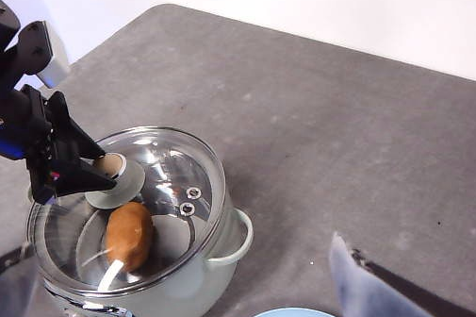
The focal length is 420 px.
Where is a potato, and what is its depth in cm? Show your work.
Position in the image: (128, 238)
Endpoints: (106, 236), (152, 236)
Size in the image = 152 − 106 = 46 px
Real size ≈ 5.6 cm
Depth = focal length × real size ÷ size in the image = 420 × 5.6 ÷ 46 = 51.1 cm
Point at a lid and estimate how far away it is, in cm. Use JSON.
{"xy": [183, 189], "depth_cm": 56.9}
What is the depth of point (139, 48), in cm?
95.4
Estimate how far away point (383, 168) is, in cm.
61.2
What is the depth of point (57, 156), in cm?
39.5
